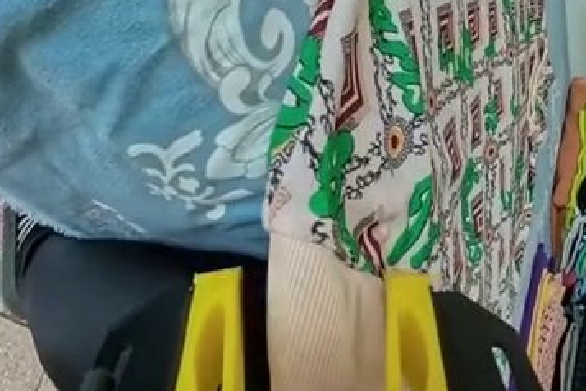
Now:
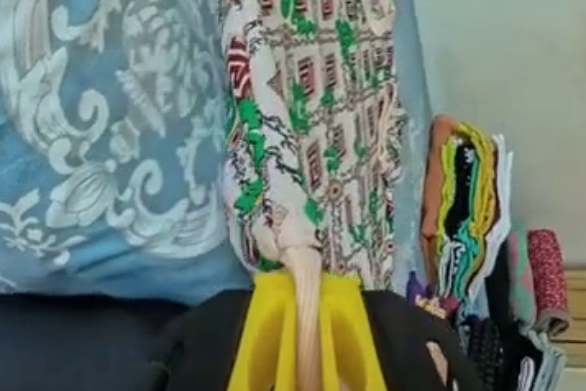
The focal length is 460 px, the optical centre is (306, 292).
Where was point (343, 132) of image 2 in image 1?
[502, 87]
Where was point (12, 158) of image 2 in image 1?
[172, 89]
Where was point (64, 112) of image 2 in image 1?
[244, 35]
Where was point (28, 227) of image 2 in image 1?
[181, 175]
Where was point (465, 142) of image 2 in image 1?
out of view
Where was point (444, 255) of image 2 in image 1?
[572, 229]
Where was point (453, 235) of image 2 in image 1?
[585, 209]
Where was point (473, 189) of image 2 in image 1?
out of view
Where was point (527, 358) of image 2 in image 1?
out of view
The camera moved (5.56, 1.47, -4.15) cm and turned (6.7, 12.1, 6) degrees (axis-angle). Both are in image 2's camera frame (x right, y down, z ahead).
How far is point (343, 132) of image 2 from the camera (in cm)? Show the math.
Match in image 1: (502, 87)
Lens distortion: too large to triangulate
Estimated depth ≈ 66.4 cm
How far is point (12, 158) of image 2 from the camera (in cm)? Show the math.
Match in image 1: (172, 89)
Lens distortion: too large to triangulate
Estimated depth ≈ 20.8 cm
